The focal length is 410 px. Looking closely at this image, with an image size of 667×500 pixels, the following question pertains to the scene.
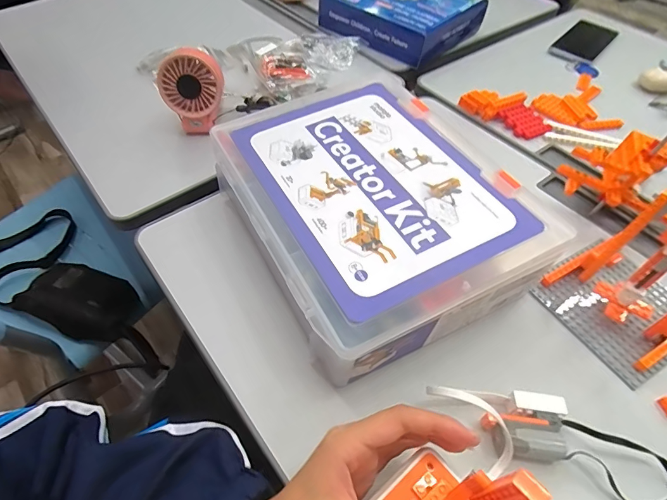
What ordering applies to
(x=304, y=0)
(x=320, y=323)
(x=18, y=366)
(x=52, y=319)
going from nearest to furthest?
(x=320, y=323), (x=52, y=319), (x=304, y=0), (x=18, y=366)

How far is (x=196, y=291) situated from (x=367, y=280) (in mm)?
313

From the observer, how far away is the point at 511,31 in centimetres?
82.9

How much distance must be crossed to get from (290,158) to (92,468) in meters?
0.313

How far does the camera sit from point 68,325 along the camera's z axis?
587 millimetres

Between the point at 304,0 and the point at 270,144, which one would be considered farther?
the point at 304,0

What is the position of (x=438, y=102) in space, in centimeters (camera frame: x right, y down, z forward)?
(15.7, -22.4, 63.8)

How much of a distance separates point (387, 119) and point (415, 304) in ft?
0.738

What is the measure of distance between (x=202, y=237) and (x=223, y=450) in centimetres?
26.1

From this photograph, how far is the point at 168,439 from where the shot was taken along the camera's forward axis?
0.341 m

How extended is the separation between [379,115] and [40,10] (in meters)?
0.679

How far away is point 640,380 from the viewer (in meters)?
0.398

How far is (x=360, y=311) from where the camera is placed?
31.9 centimetres

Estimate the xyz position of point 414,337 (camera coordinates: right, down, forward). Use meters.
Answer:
(0.067, 0.073, 0.352)

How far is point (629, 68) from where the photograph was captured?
72.8 centimetres

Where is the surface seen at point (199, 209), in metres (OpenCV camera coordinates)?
(-0.156, -0.047, 0.463)

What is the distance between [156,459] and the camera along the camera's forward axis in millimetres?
326

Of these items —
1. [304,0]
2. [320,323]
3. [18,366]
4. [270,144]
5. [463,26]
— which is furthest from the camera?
[18,366]

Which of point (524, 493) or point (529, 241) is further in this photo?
point (529, 241)

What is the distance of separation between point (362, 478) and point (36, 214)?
0.759 m

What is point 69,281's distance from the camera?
621 millimetres

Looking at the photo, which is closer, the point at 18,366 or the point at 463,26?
the point at 463,26

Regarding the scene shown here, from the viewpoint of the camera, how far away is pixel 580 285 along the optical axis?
0.450 metres
